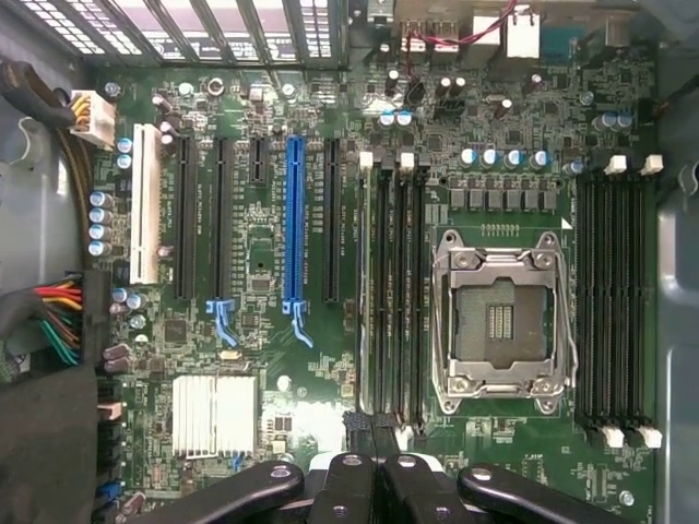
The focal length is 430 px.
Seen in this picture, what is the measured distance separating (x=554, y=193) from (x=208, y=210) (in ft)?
0.646

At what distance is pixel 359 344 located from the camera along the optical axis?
0.800ft

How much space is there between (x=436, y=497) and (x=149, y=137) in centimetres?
22.6

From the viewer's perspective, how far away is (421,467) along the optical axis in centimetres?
9.8

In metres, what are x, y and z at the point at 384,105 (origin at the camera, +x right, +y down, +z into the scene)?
(0.021, -0.093, 0.248)

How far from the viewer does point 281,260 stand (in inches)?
9.67

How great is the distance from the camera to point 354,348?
245 mm

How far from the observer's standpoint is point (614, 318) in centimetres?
24.3

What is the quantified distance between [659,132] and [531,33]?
0.328 ft

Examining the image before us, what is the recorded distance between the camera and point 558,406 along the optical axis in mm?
245

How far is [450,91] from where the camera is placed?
0.800 feet

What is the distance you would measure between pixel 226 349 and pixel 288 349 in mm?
35

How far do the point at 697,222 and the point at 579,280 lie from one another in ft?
0.213

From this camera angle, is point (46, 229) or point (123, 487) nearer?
point (46, 229)

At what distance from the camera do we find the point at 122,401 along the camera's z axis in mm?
243

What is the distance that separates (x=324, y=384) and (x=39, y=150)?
7.39 inches

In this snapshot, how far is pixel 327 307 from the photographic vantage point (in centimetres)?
24.5

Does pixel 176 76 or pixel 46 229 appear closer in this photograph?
pixel 46 229

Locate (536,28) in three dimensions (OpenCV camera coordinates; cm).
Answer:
(9.7, -12.3, 21.9)

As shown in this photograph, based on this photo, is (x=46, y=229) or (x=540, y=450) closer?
(x=46, y=229)

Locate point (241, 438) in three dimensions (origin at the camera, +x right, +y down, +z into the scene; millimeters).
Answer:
(-58, 93, 233)
